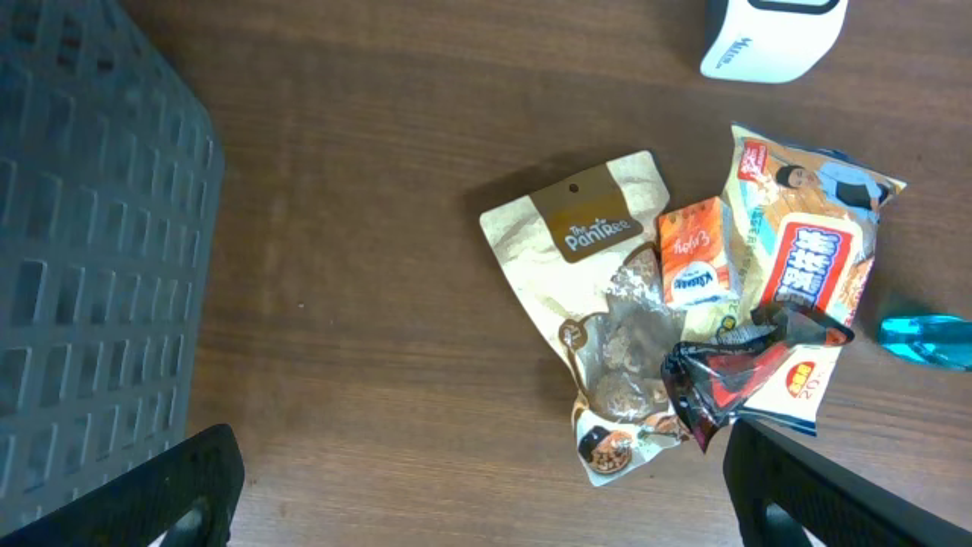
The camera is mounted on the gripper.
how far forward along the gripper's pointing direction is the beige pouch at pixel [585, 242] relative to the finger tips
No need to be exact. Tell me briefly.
27 cm along the approach axis.
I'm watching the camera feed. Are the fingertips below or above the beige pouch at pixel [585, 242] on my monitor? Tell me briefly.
In the picture, the fingertips are below the beige pouch at pixel [585, 242].
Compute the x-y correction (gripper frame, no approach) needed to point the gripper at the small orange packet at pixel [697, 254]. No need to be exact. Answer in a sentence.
Aligning the claw with the small orange packet at pixel [697, 254] in the gripper frame takes 15 cm to the right and 7 cm down.
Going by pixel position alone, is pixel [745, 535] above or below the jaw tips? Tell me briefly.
In the picture, pixel [745, 535] is below the jaw tips.
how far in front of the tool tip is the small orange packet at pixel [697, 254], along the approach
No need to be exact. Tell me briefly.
Close to 25 cm.
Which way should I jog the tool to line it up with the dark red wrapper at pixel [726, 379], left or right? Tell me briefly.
From what I can see, right.
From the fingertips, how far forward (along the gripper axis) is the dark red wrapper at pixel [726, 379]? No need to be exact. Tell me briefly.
Roughly 21 cm.
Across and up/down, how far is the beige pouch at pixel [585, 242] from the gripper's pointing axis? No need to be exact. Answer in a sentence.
To line the gripper up with the beige pouch at pixel [585, 242] in its own frame, it should move 7 cm to the right and 7 cm down.
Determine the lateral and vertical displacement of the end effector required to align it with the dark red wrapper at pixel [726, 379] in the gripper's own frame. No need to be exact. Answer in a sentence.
To line the gripper up with the dark red wrapper at pixel [726, 379] in its own frame, it should move 17 cm to the right and 14 cm down.
